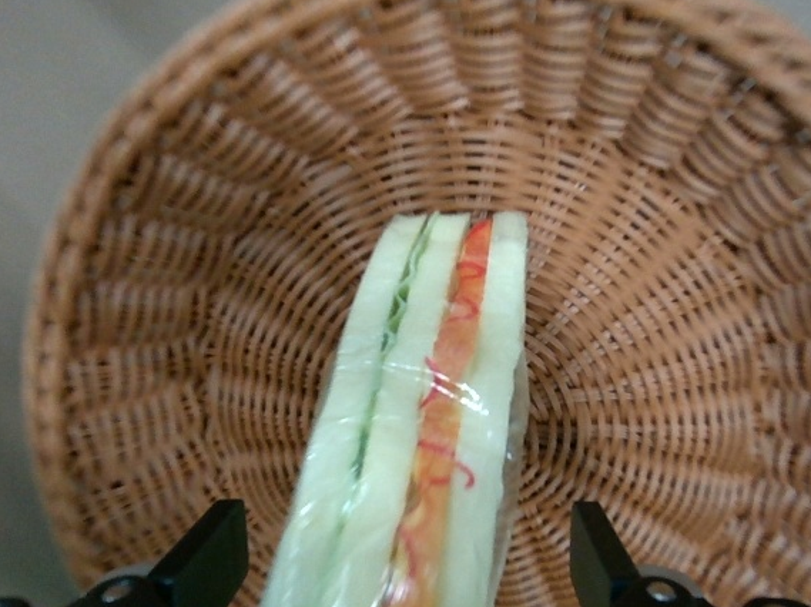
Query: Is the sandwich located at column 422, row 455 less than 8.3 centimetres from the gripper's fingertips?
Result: Yes
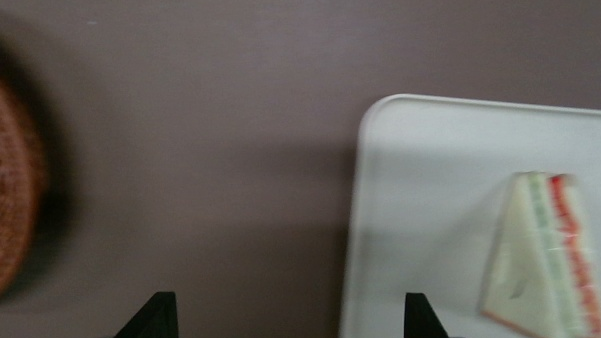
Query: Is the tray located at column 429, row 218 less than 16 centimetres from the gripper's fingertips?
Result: No
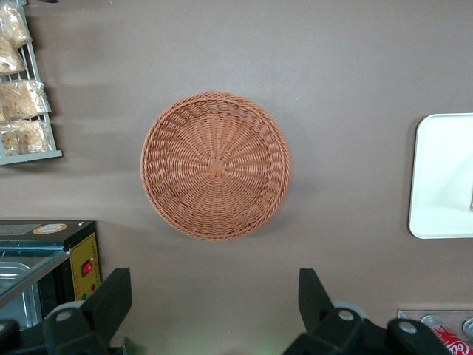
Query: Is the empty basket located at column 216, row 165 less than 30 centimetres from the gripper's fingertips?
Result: No
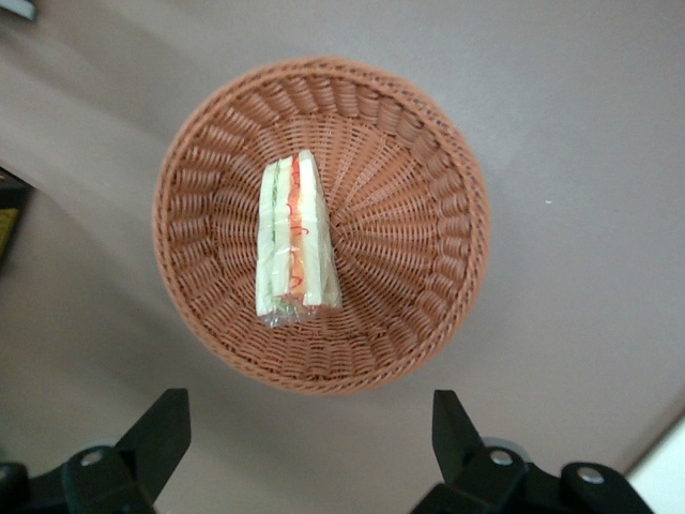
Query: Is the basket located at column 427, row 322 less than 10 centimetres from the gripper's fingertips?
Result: No
